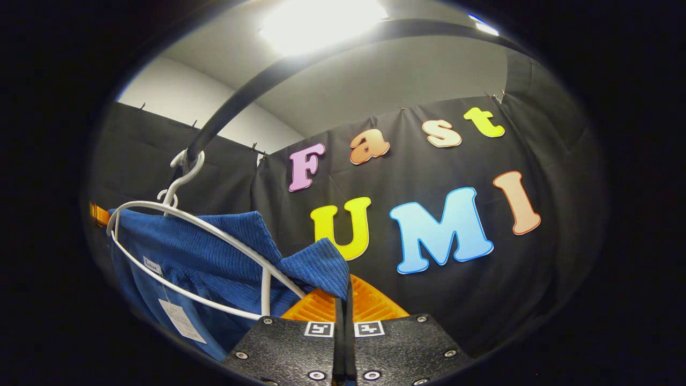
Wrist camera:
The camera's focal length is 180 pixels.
pixel column 365, row 274 depth (from camera) - 0.58 meters
depth to pixel column 293, row 121 - 2.32 meters
lens-to-pixel column 395, row 71 distance - 1.42 meters
camera-to-pixel column 381, row 217 distance - 0.66 meters
pixel column 238, row 237 depth from viewpoint - 0.12 meters
range to pixel column 403, row 123 - 0.78 meters
pixel column 305, row 302 depth (from camera) - 0.09 meters
